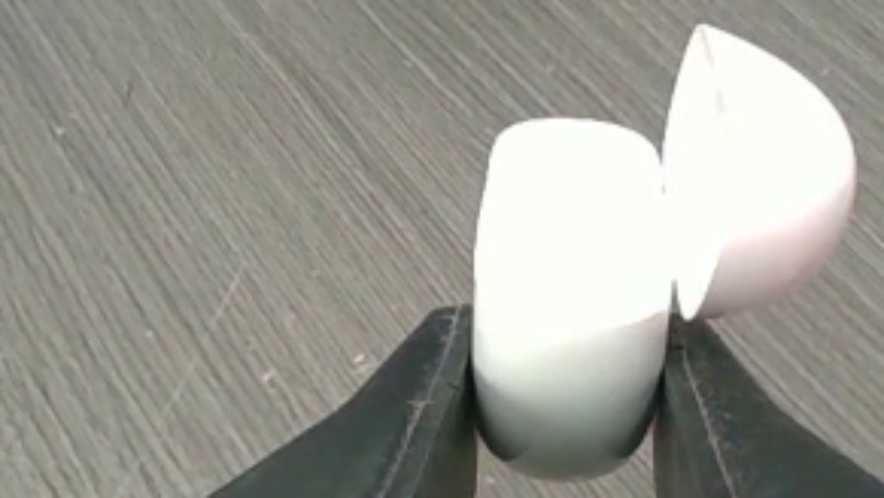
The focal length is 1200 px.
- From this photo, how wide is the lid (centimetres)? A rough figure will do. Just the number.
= 2
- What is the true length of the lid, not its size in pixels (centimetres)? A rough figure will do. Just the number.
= 3
